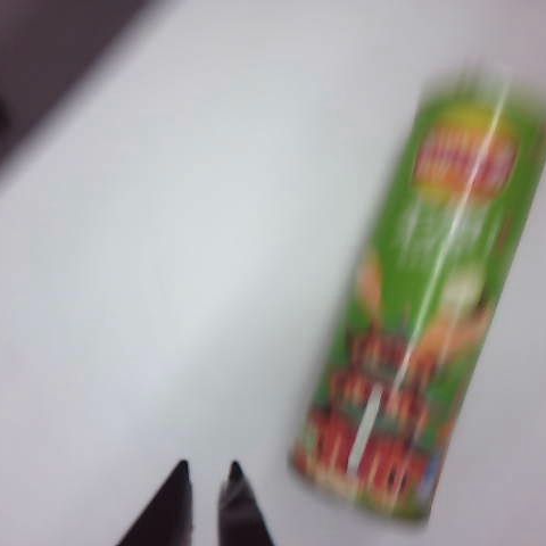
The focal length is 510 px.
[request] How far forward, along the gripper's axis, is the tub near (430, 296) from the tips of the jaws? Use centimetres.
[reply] 13.3 cm.
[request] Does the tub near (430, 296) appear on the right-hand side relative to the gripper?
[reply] Yes
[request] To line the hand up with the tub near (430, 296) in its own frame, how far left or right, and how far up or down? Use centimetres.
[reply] Right by 8.5 cm / down by 4.1 cm.
